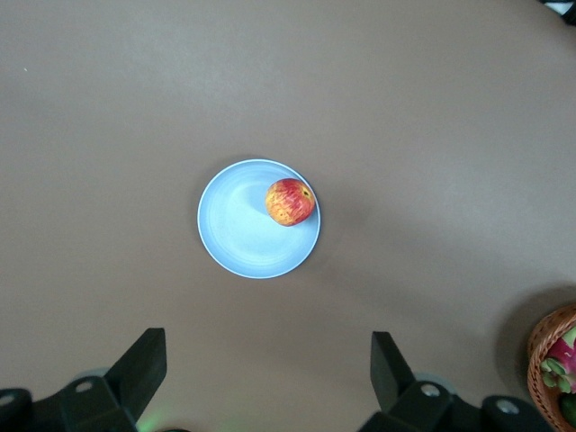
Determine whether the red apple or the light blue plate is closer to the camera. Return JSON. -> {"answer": "red apple"}
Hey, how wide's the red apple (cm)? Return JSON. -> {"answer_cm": 6.9}
